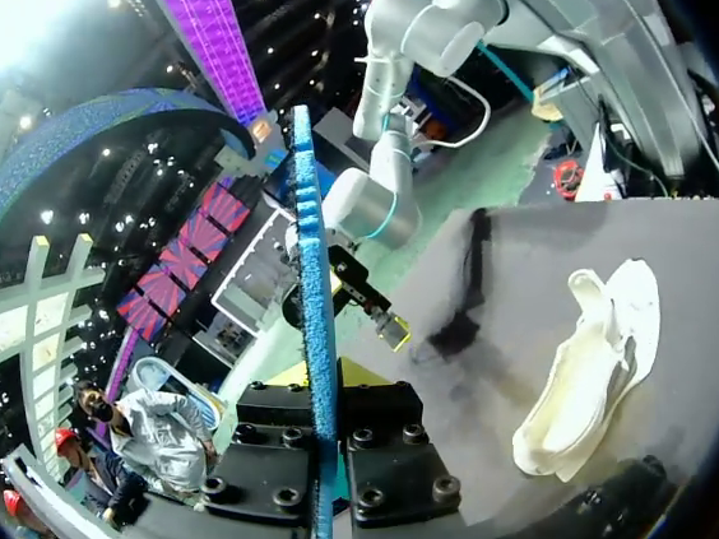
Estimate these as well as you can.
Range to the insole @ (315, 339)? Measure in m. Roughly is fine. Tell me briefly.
The insole @ (315, 339) appears at a camera distance of 0.07 m.
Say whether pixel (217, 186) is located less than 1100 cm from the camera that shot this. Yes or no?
yes
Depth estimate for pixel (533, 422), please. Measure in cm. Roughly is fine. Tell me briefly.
Pixel (533, 422) has a depth from the camera of 20 cm.
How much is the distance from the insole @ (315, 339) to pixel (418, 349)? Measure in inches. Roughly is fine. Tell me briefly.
Between the insole @ (315, 339) and pixel (418, 349), the distance is 24 in.
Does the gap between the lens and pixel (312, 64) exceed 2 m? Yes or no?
yes
